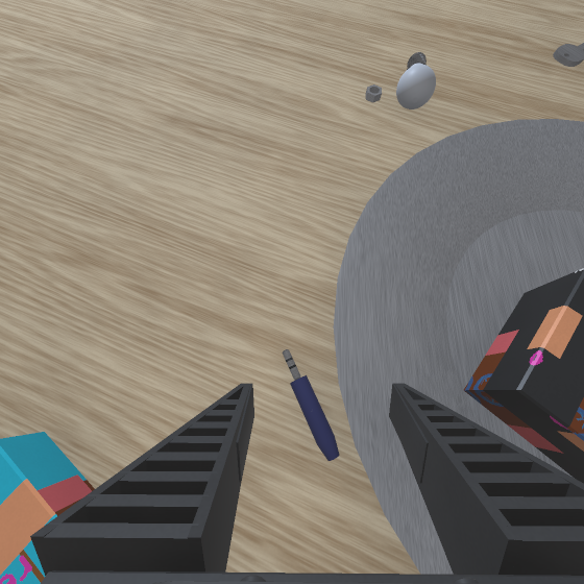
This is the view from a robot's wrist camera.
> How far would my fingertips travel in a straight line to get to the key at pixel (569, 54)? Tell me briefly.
The fingertips are 30.6 cm from the key at pixel (569, 54).
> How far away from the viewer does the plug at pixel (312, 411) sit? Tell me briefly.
About 11.4 cm.
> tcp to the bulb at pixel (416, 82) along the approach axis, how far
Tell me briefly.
Approximately 10.7 cm.
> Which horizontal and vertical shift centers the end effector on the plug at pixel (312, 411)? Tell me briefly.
The move is 0.3 cm to the left and 1.1 cm down.
